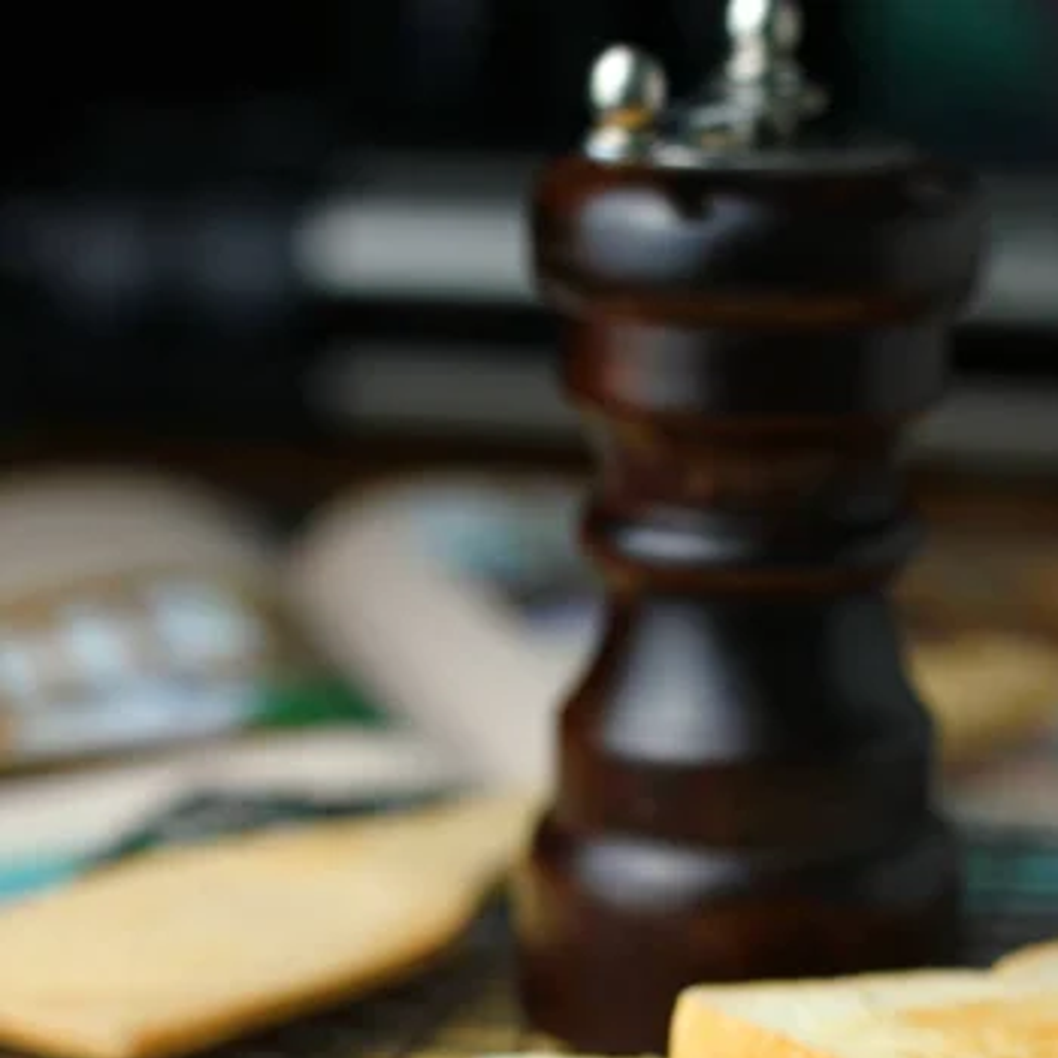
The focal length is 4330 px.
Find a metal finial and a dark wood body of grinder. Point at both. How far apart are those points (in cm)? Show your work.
Metal finial: pixel (624, 101), depth: about 62.3 cm
Dark wood body of grinder: pixel (745, 581), depth: about 63.9 cm
Gap in the image plane: about 7.0 cm
Depth gap = 63.9 - 62.3 = 1.6 cm
Straight-line distance = sqrt(gap in the image plane^2 + depth gap^2) = sqrt(7.0^2 + 1.6^2) = 7.2 cm
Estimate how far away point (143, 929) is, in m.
0.677
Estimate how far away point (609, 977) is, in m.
0.650
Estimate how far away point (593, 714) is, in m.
0.655
